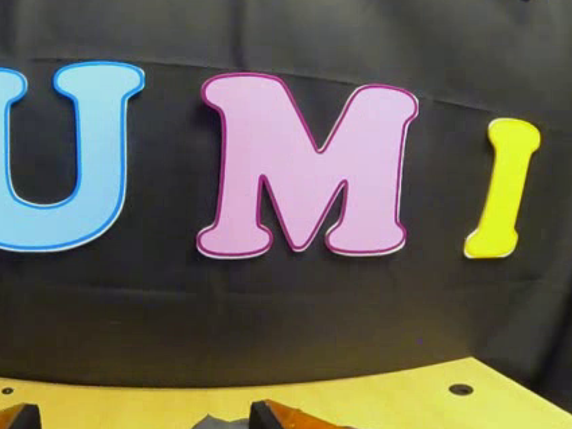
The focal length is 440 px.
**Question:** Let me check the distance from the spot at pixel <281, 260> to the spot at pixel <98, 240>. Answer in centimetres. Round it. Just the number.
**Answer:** 30

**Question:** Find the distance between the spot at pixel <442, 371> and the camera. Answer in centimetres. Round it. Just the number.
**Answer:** 87

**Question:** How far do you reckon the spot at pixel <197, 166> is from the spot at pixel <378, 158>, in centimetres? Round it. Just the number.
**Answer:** 30

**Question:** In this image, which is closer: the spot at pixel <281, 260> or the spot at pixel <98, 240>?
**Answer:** spot at pixel <98, 240>

